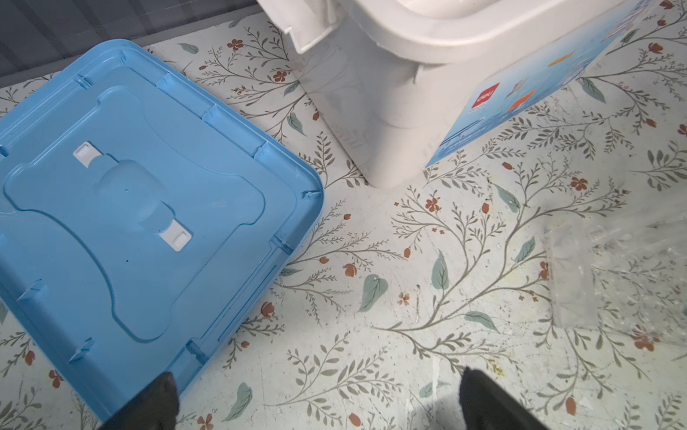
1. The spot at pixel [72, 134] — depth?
11.4 in.
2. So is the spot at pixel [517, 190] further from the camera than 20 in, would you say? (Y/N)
N.
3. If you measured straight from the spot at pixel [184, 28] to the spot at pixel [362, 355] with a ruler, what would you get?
16.9 in.
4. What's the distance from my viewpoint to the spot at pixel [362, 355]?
9.1 in.
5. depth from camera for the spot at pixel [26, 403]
8.1 in.
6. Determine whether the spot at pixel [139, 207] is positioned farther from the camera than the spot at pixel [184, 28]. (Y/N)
N.
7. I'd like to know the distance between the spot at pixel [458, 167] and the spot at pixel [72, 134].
15.8 in.
